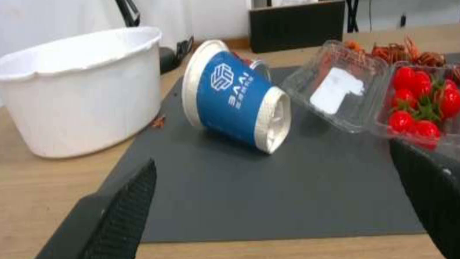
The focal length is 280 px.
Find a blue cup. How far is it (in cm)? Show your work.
Location: (232, 96)
Edges: (184, 75), (291, 114)
Size in the image = sqrt((291 - 184)^2 + (114 - 75)^2) = 114 px
Actual size ≈ 13.3 cm
Distance from the camera = focal length * actual size / size in the image = 280 * 13.3 / 114 = 32.7 cm
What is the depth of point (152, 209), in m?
0.272
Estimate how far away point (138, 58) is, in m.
0.366
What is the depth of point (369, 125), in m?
0.294
